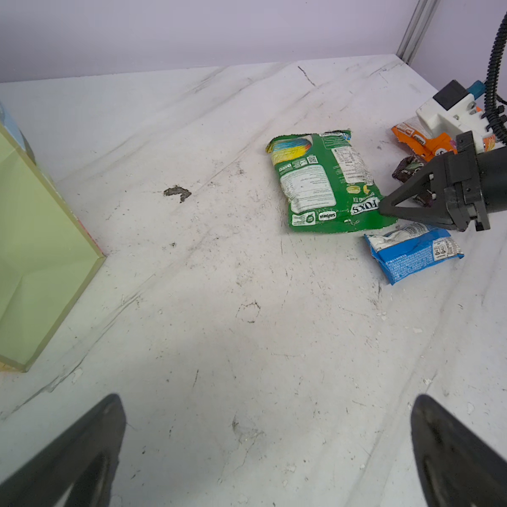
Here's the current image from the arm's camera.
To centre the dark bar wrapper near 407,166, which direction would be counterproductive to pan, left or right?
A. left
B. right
A
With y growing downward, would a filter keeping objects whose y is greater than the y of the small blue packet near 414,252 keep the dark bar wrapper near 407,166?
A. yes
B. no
B
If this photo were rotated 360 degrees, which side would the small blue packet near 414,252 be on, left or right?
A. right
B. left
A
